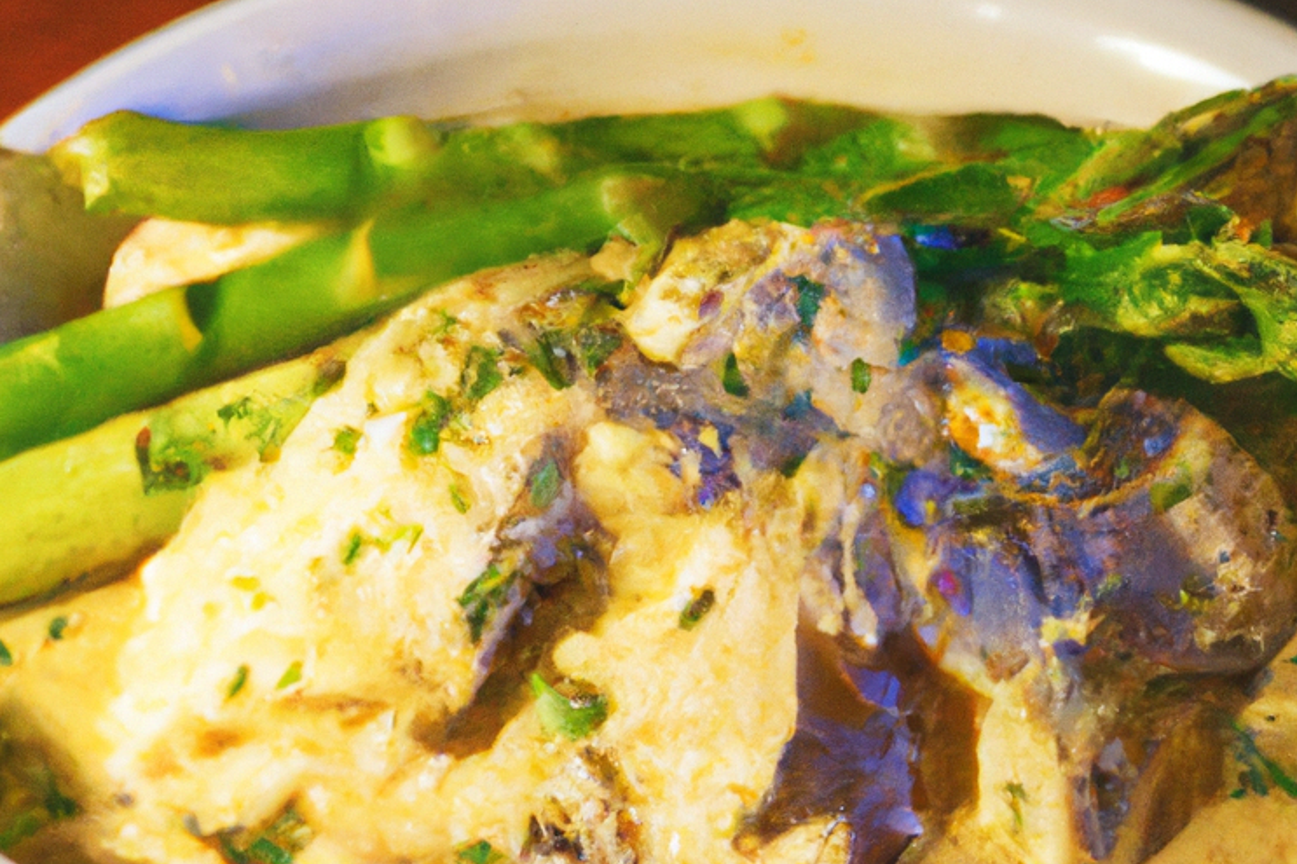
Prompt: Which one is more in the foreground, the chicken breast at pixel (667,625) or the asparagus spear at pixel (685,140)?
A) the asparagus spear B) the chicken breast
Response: B

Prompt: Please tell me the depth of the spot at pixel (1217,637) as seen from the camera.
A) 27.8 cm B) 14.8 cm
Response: A

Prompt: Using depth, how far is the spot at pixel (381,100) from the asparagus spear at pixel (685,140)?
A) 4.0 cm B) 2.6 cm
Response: A

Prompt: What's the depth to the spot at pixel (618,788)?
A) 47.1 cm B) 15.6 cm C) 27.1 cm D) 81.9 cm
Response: C

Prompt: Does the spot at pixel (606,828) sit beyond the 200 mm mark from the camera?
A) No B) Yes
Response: B

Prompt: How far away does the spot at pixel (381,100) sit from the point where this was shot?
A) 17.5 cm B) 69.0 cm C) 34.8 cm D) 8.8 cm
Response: C

